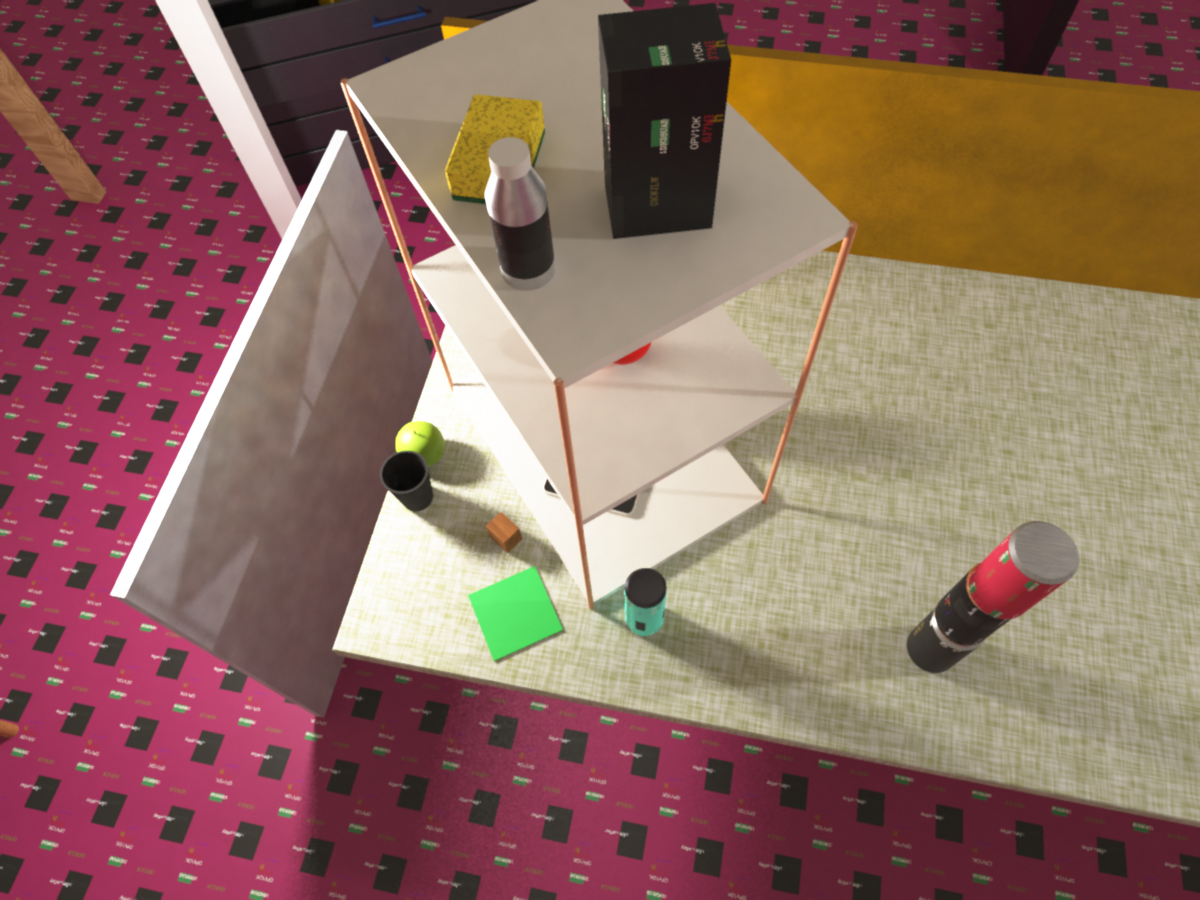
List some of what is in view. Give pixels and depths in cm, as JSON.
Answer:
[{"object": "can", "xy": [1023, 570], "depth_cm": 82.1}, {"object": "box", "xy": [662, 117], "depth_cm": 63.8}]

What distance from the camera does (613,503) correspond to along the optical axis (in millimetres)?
943

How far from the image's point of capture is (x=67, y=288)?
237.8 cm

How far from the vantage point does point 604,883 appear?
5.351 feet

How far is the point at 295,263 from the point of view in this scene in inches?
54.50

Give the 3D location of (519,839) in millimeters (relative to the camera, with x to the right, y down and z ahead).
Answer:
(-158, 766, 1673)

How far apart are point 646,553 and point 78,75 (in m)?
2.764

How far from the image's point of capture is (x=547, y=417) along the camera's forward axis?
0.996m

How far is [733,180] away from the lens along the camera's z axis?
777 millimetres

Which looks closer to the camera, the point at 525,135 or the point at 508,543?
the point at 525,135

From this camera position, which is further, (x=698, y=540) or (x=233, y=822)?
(x=233, y=822)

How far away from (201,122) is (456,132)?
2.286m

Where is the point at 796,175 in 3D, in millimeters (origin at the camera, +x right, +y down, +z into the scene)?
(180, -251, 777)

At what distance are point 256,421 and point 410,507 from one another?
30.6cm

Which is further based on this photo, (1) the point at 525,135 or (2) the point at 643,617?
(2) the point at 643,617

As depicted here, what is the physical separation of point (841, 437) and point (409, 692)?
1.073m

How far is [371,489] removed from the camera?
185.6 cm

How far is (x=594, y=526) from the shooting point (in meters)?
1.238
